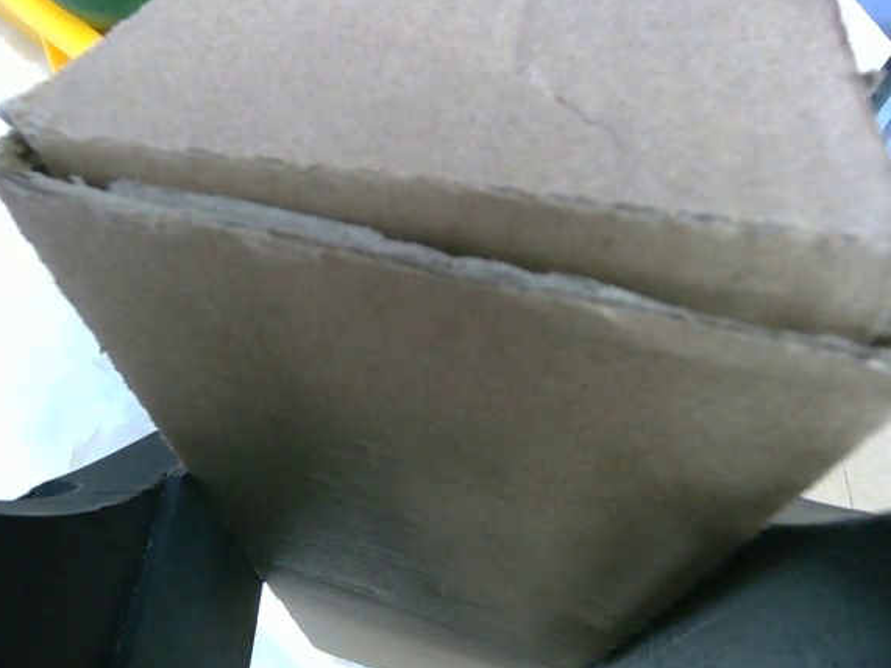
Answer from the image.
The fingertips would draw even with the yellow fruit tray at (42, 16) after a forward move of 15.0 cm.
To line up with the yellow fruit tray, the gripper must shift left.
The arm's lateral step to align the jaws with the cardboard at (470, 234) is 0.5 cm to the right.
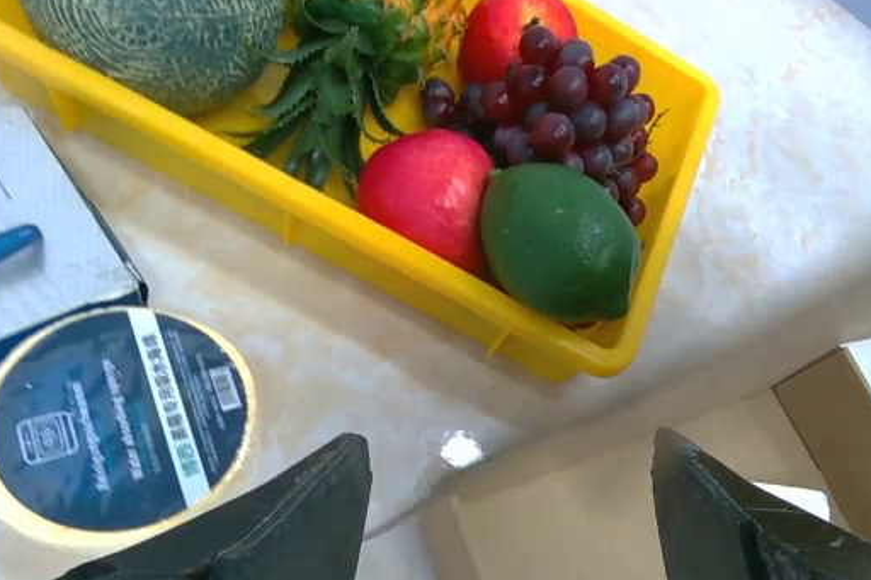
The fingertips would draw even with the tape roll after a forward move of 7.0 cm.
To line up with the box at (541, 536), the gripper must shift right.
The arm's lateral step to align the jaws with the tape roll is 16.1 cm to the left.
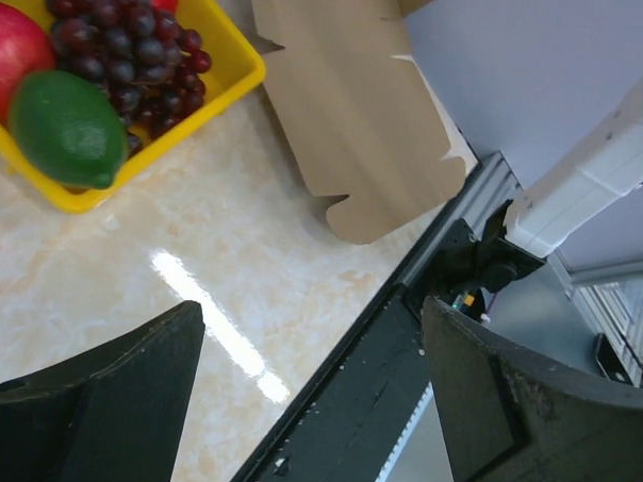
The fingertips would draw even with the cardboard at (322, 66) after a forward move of 40.0 cm.
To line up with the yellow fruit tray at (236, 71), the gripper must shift left.
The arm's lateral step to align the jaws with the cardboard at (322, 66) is 1.2 cm to the right.
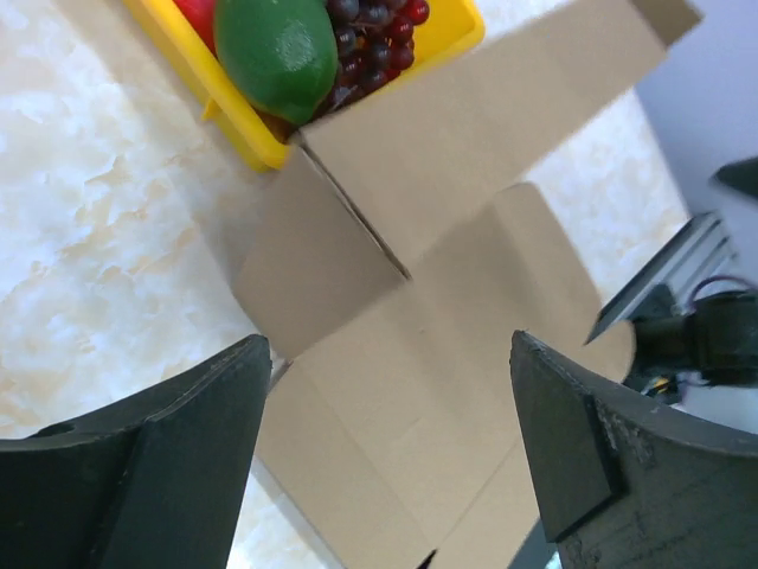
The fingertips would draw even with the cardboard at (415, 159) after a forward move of 7.9 cm.
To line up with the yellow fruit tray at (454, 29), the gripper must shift right.
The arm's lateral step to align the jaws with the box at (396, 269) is 0.3 cm to the right.
